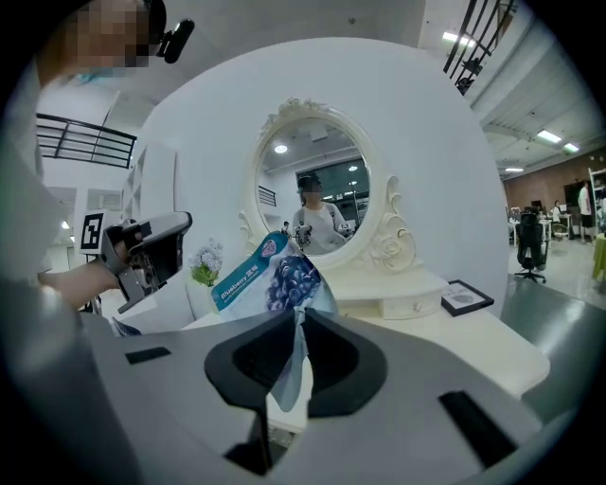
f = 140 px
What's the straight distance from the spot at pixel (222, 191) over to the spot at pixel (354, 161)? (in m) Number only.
0.618

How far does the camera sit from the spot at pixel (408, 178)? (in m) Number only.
0.388

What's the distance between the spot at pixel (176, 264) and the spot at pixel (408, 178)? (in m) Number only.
0.642

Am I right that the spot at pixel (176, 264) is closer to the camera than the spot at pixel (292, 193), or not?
Yes

